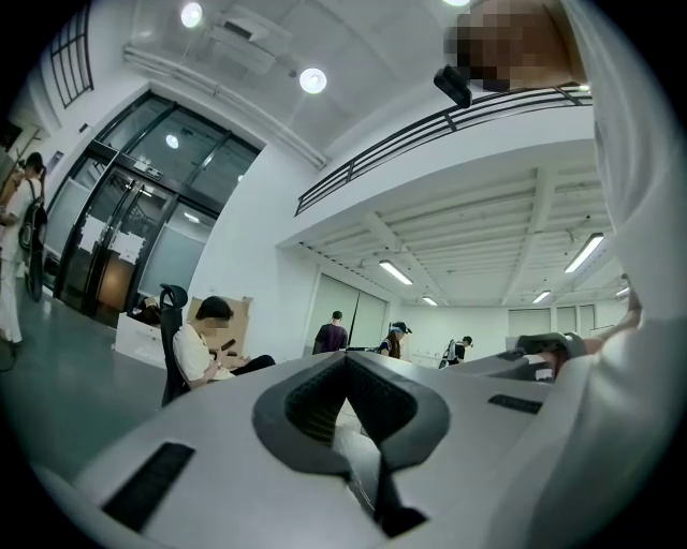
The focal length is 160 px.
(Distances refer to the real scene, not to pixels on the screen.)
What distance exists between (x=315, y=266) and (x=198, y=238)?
2475 millimetres

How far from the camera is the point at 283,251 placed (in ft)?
10.602

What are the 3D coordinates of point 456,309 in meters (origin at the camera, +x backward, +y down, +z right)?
(-5.086, 1.273, 4.130)

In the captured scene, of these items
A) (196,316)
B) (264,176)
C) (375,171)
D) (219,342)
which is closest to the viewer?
(196,316)

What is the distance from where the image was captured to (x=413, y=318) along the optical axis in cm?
597.2

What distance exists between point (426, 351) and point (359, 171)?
6044 mm

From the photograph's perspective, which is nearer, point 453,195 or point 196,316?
point 196,316

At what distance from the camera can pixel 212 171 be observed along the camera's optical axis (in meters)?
2.470

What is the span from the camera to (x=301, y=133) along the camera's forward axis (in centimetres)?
314.4

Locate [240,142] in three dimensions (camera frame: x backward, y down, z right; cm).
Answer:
(-282.3, -313.7, -239.5)

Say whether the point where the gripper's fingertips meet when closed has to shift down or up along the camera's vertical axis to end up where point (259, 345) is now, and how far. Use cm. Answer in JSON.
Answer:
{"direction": "down", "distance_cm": 129.3}

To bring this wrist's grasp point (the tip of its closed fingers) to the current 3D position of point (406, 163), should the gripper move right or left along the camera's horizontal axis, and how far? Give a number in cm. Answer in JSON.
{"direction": "right", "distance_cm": 59.7}

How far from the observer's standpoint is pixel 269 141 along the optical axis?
3.012 metres

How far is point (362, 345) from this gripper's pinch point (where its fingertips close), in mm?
5376

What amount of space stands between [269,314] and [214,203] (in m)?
2.426

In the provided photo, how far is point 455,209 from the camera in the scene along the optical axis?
1604 mm

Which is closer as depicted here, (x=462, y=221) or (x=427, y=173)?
(x=427, y=173)

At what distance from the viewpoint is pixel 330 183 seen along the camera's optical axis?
277.0 cm

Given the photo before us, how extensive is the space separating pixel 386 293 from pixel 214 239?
539.1 cm

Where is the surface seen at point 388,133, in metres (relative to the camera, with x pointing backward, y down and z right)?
(-2.349, -2.574, 0.833)

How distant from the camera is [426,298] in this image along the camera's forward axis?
14.863 ft

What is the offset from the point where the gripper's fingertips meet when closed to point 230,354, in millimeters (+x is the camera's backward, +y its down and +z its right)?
(-1013, 623, -949)

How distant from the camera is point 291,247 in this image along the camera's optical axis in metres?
3.351

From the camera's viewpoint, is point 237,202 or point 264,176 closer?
point 237,202

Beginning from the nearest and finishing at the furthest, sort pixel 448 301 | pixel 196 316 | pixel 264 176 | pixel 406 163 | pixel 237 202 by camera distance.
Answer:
pixel 196 316, pixel 406 163, pixel 237 202, pixel 264 176, pixel 448 301

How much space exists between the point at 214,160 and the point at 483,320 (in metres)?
8.706

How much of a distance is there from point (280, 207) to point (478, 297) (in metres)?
6.189
